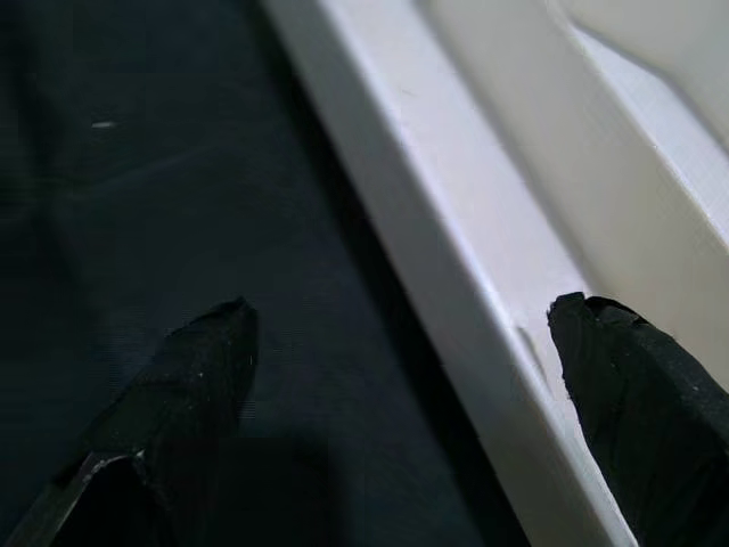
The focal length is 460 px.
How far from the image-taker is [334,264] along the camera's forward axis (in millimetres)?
153

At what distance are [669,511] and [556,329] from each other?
3.5 cm

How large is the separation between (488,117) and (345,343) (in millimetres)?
130

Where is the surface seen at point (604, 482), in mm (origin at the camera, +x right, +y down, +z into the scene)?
(41, 37, 79)

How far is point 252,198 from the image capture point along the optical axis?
157mm

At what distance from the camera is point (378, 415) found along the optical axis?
14.1cm

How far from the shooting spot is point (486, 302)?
9.8 centimetres

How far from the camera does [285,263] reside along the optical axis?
0.489 ft

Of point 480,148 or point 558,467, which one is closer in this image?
point 558,467

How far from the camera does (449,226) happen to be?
10.2cm

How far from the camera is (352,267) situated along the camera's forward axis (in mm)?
153

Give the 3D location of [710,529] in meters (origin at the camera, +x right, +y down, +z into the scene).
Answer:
(0.043, 0.033, 0.058)

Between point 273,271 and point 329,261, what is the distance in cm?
1.9

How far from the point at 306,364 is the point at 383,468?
3.9cm

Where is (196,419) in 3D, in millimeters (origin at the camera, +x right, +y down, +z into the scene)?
(-26, 23, 69)

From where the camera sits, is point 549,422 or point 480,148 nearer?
point 549,422

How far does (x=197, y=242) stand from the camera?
14.5 cm

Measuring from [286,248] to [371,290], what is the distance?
0.031m

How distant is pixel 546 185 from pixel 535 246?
31mm

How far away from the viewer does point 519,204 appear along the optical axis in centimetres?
19.6

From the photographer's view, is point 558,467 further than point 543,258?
No

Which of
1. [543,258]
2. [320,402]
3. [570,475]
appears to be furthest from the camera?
[543,258]

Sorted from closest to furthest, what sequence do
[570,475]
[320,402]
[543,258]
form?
1. [570,475]
2. [320,402]
3. [543,258]
